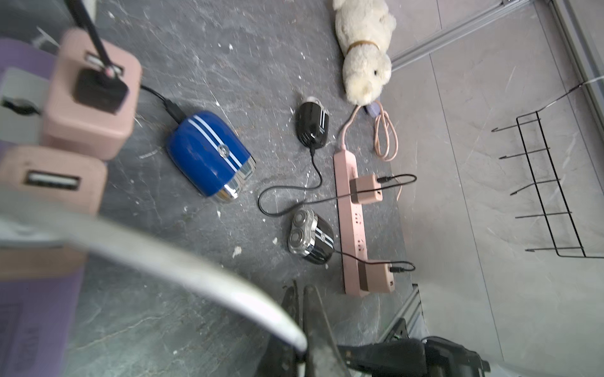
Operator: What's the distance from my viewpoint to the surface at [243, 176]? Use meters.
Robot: 0.189 m
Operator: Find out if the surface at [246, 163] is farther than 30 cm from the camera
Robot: no
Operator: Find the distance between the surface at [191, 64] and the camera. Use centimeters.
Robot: 20.1 cm
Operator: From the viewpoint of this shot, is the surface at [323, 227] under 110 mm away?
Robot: no
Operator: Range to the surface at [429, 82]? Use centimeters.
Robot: 71.4 cm
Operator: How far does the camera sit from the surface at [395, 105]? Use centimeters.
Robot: 78.1 cm
